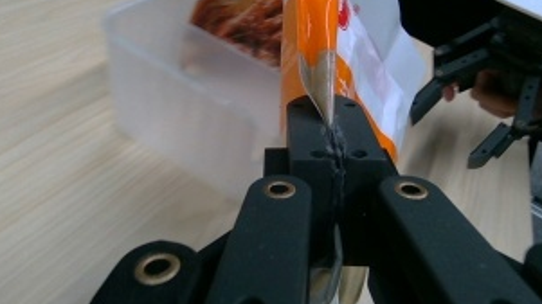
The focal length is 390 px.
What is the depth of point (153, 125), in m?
0.266
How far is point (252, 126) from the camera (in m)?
0.220
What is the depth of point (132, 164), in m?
0.279
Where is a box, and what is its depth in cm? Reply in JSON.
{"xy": [195, 92], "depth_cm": 22.6}
